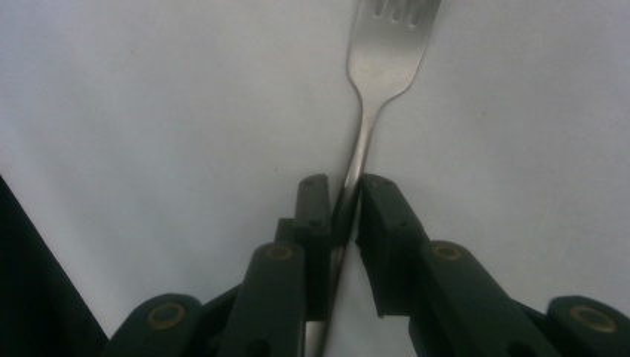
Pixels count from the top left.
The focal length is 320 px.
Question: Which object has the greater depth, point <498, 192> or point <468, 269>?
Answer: Point <498, 192>

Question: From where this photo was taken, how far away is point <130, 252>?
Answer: ~0.115 meters

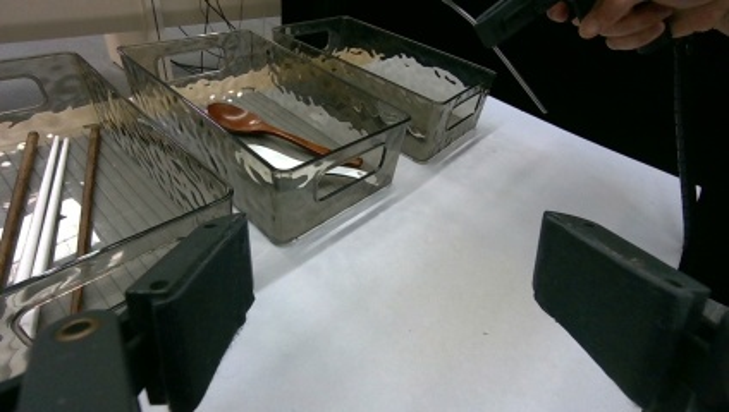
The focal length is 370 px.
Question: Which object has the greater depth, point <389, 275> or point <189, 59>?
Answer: Point <189, 59>

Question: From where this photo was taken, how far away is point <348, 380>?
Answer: ~0.230 meters

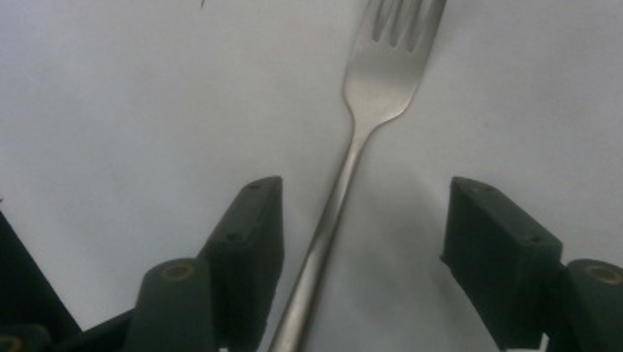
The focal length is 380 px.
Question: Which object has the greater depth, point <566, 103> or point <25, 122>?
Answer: Point <25, 122>

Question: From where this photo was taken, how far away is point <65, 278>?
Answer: ~0.139 meters

